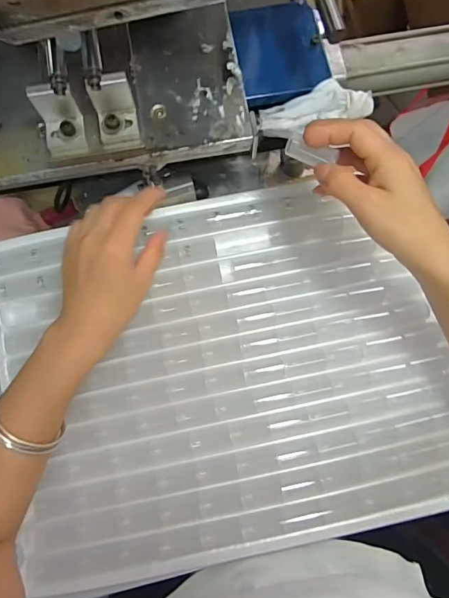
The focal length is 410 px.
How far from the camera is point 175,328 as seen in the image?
410 millimetres

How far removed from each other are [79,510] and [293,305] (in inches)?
11.04

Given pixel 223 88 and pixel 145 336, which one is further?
pixel 145 336

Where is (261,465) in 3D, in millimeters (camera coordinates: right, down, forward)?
(34, 156, 383)

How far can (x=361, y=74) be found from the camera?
1.372 ft

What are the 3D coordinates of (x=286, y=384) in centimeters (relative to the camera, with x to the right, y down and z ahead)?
(6.1, 8.3, 39.9)

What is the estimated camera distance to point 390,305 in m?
0.417

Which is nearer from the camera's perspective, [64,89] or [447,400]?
[64,89]

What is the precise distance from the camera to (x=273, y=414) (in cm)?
39.2

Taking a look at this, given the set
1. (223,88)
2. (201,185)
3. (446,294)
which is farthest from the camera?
(201,185)

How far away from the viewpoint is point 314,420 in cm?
38.9

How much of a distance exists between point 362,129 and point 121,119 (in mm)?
185

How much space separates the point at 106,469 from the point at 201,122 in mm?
326

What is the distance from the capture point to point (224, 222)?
1.413 feet

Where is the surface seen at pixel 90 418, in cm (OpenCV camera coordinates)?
(-12.8, 11.4, 38.9)

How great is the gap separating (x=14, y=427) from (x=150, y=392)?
128mm

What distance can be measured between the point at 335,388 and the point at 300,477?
0.089 m

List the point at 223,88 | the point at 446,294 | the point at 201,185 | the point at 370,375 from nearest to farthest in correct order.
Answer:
1. the point at 446,294
2. the point at 223,88
3. the point at 370,375
4. the point at 201,185

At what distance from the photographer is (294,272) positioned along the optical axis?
424 mm

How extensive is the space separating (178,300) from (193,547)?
0.232 meters

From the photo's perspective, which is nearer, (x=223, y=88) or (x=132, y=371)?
(x=223, y=88)

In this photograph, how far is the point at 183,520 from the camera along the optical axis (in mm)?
378

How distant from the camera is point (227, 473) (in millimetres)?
383
